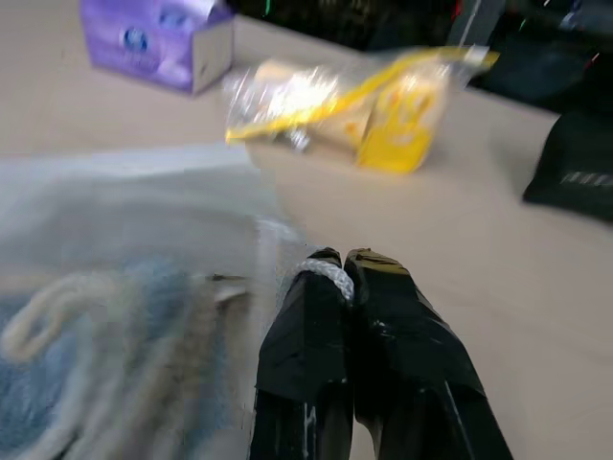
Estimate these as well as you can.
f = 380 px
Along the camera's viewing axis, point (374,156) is 319 millimeters out.
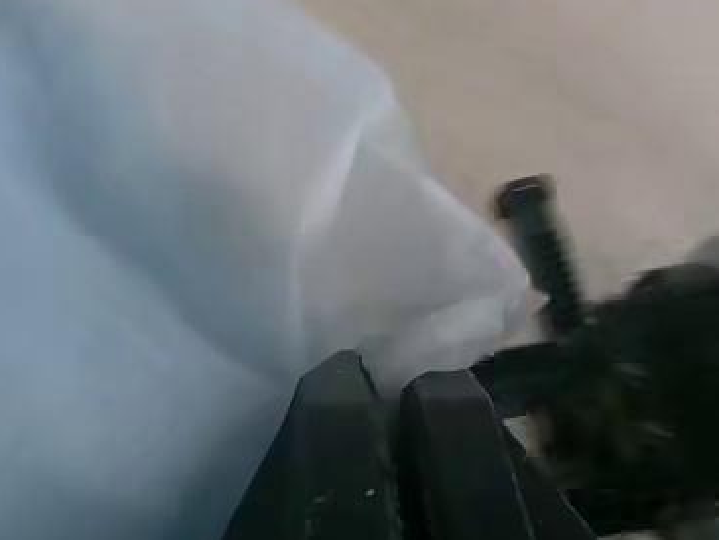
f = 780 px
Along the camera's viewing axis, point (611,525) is 117 millimeters out.
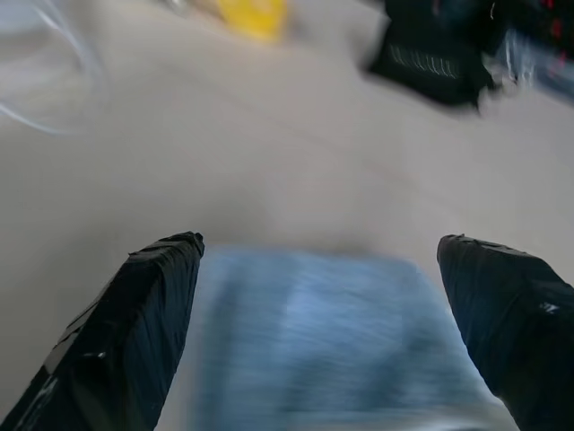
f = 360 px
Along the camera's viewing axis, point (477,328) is 81 millimeters out.
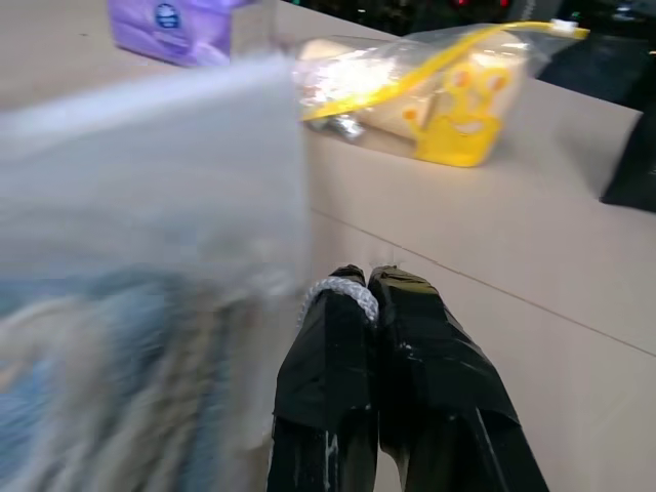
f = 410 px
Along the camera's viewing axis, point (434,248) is 240 millimeters out.
